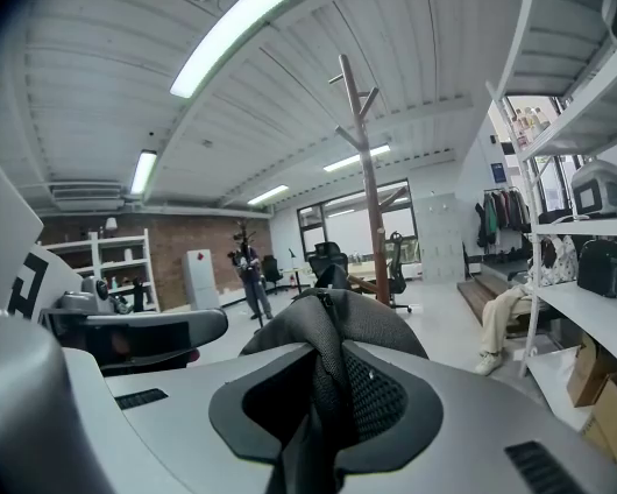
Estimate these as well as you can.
For the point at column 352, row 182 versus the point at column 285, row 156, closer to the camera is the point at column 285, row 156.
In camera coordinates, the point at column 438, row 149 has a depth of 2.99m.
The point at column 212, row 253 appears at a camera distance of 4.49m.
The camera depth at the point at column 411, row 252 is 3.83m.
The depth of the point at column 419, row 155 is 3.33m.
The actual distance between the point at column 419, row 155 and the point at column 352, row 182 is close to 1.76m.
Going straight from the point at column 319, row 191 to the point at column 285, row 156 covers 1.72m.
